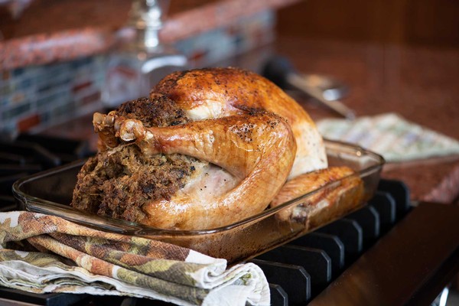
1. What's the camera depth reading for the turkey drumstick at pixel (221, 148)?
1.20 m
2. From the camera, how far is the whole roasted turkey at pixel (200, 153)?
1.19 m
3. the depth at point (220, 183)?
1.21 m
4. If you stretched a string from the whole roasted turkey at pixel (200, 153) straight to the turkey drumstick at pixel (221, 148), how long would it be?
0.03 m
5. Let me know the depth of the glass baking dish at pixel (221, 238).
1.16 m
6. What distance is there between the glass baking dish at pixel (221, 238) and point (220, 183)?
0.07 m
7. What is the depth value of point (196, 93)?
1.25 m
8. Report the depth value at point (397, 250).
1.32 m
